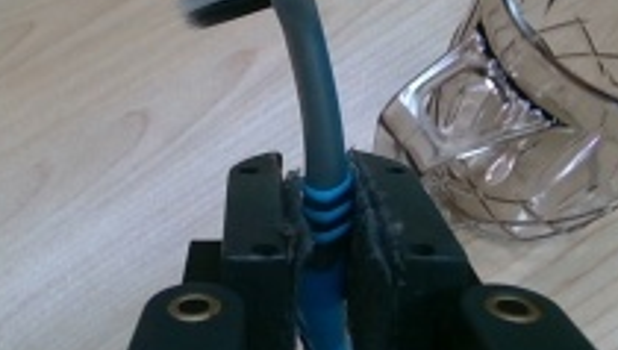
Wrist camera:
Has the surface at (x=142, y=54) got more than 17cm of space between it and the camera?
yes
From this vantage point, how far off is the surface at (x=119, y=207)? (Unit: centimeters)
About 22.8cm from the camera.
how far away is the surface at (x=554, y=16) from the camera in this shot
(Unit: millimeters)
228mm from the camera.
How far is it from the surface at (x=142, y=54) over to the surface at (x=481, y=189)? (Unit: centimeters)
It's about 14.1cm.
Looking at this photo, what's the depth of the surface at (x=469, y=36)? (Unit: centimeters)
Somewhere near 16.9cm.
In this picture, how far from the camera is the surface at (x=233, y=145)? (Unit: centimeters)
That's 24.1cm.
